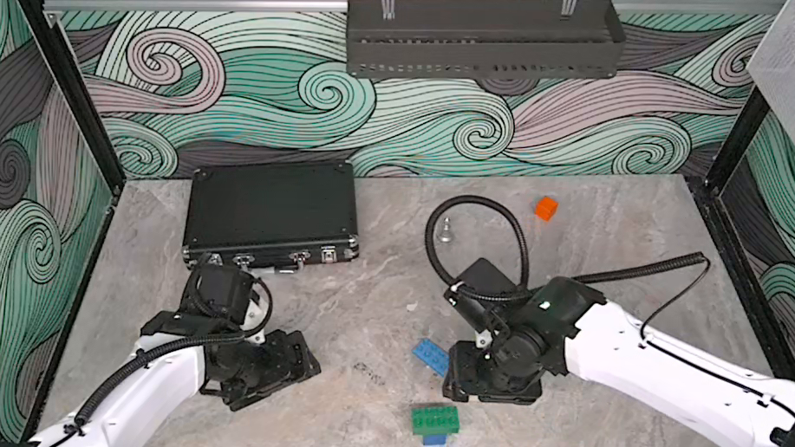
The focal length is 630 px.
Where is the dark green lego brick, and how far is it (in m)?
(426, 421), 0.866 m
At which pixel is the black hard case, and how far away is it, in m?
(306, 204), 1.091 m
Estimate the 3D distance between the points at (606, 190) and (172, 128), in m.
0.837
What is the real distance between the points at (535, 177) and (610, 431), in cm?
52.9
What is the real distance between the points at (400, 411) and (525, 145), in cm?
57.2
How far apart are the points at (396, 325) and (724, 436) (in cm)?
59.9
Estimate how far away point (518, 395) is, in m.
0.734
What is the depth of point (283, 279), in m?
1.093
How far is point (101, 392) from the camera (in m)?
0.510
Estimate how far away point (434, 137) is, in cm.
120.9
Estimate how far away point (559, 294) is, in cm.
60.2
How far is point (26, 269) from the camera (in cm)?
98.2
